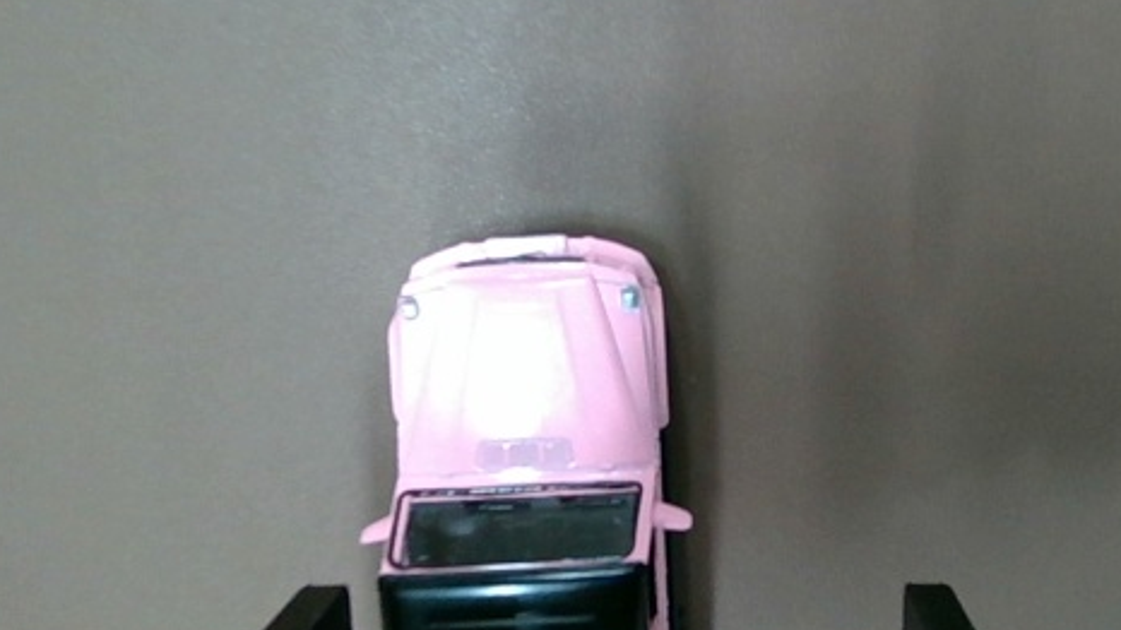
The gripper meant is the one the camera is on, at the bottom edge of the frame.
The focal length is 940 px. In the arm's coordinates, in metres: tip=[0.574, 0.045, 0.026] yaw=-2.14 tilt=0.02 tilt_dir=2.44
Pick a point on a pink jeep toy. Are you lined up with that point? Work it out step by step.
Pink jeep toy: pixel (532, 455)
Where the gripper would land: (629, 600)
Gap right in the image ≈ -0.015 m
Gap up in the image ≈ 0.027 m
Image right, in the arm's axes = (cos(yaw), sin(yaw)) = (cos(-2.14), sin(-2.14)) = (-0.539, -0.842)
Image up, in the arm's axes = (-sin(yaw), cos(yaw)) = (0.842, -0.539)
Move = gap right × image right + gap up × image up = -0.015 × (-0.539, -0.842) + 0.027 × (0.842, -0.539) = (0.031, -0.002) m
New position = tip + move = (0.574, 0.045) + (0.031, -0.002) = (0.605, 0.043) m
Distance to move = √(0.031² + (-0.002)²) = 0.031 m
Lined up (within 0.02 m)? 0.031 ≥ 0.02, so no
